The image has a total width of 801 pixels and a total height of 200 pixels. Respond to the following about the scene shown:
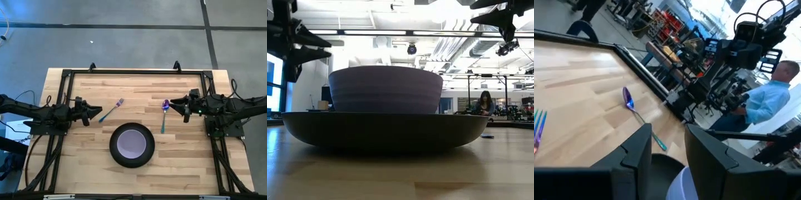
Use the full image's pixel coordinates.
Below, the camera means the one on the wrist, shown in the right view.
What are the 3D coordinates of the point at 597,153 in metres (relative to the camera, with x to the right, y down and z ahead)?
(-0.120, 0.091, 0.299)

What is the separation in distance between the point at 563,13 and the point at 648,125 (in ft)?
13.13

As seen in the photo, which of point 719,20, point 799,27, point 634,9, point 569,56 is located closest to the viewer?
point 569,56

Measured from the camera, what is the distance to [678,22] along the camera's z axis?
14.831 ft

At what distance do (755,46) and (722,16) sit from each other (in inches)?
170.45

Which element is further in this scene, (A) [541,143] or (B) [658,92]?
(B) [658,92]

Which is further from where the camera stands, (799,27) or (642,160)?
(799,27)

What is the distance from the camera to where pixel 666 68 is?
1.86 m

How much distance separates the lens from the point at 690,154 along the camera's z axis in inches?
3.66

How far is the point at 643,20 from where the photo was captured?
190.15 inches

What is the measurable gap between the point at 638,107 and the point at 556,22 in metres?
3.02

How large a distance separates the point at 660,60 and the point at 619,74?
49.53 inches

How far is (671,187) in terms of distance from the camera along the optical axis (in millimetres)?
281

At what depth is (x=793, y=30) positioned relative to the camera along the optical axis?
3678 millimetres

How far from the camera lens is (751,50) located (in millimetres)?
475

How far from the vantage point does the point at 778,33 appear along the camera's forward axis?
18.74 inches

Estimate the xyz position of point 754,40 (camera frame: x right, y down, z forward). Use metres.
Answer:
(0.230, -0.158, 0.498)
